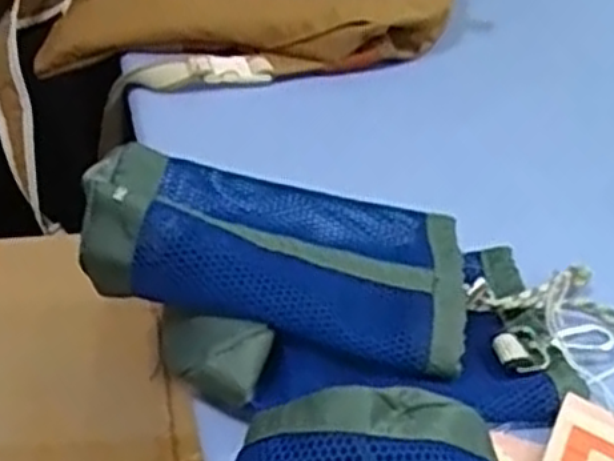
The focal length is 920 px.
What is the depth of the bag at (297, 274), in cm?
51.2
